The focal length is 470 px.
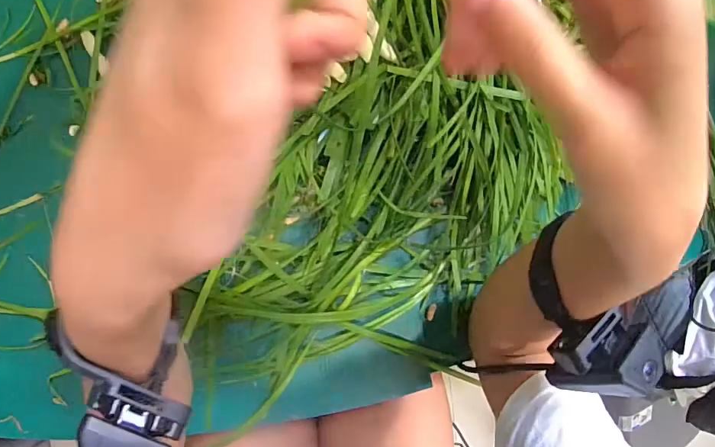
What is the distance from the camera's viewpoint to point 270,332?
1.161 feet

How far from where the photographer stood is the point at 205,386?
1.102 feet

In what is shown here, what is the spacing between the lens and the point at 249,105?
77 mm

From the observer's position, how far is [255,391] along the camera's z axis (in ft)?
1.179

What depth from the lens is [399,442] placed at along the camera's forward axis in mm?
514

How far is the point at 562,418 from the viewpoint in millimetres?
251

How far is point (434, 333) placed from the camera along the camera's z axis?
1.242 ft

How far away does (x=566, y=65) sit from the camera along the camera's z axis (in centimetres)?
10.2
